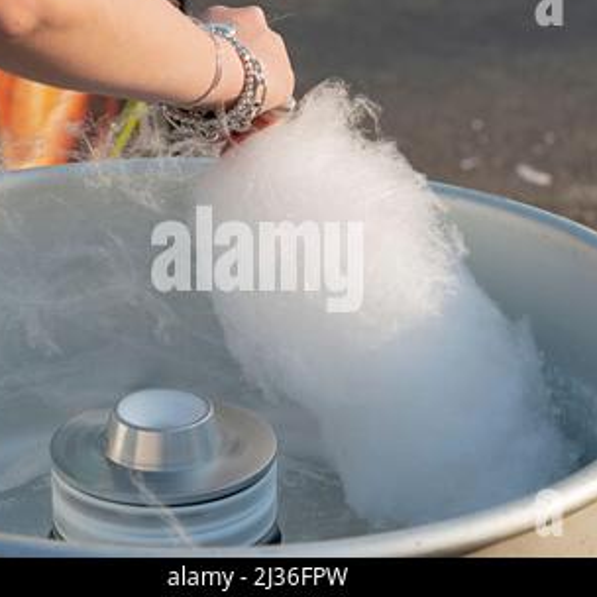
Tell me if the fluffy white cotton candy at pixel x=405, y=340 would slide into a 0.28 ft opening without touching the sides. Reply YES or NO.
NO
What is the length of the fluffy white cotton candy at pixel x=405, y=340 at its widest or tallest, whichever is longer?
roughly 1.0 ft
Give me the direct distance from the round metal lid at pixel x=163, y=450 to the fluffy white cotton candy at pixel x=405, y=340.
roughly 0.7 ft
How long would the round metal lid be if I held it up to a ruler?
roughly 0.5 ft
